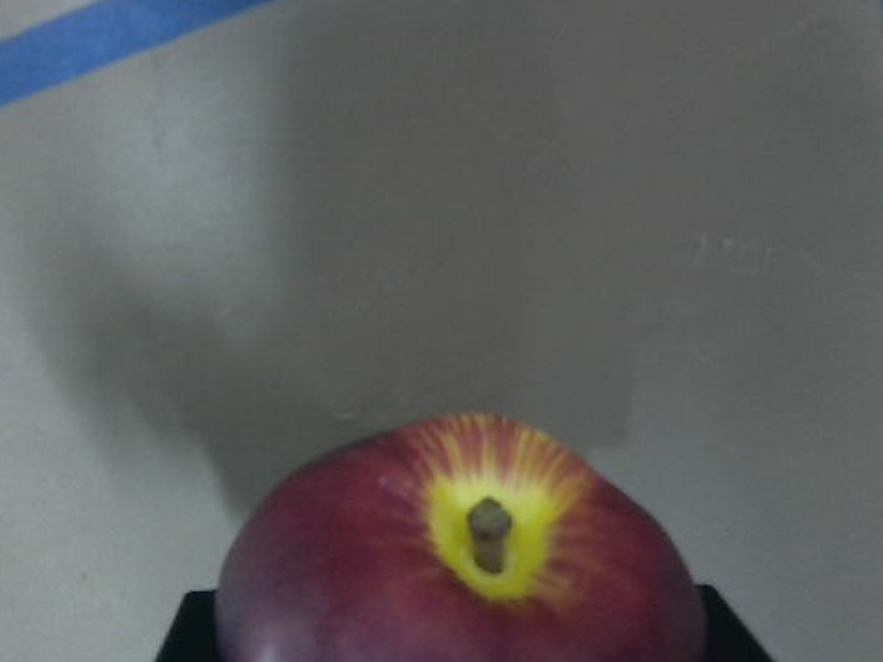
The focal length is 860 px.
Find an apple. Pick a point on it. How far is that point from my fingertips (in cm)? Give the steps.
Where the fingertips would meet: at (445, 619), depth ≈ 16.0 cm
Apple: at (445, 586), depth ≈ 12.3 cm
Forward = object depth - fingertip depth = 12.3 - 16.0 = -3.7 cm
Right of the fingertips ≈ -0.3 cm
Down from the fingertips ≈ -1.8 cm
Total distance = sqrt(forward^2 + right^2 + down^2) = sqrt((-3.7)^2 + (-0.3)^2 + (-1.8)^2) = 4.1 cm
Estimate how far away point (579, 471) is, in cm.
14.4
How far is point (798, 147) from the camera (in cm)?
15.7
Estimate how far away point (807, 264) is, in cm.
16.4
